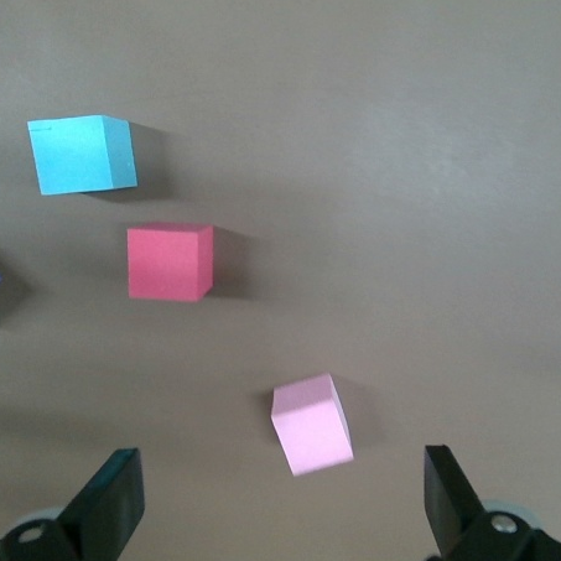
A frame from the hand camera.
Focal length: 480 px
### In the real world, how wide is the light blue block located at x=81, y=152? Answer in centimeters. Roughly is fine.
Roughly 8 centimeters.

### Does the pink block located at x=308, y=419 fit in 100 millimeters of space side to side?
Yes

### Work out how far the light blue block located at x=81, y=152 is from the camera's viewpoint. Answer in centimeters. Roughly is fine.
Depth: 39 centimeters.

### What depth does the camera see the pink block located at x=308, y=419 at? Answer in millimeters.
432 millimeters or so.

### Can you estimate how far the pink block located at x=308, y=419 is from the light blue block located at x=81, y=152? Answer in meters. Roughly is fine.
Roughly 0.30 meters in a straight line.

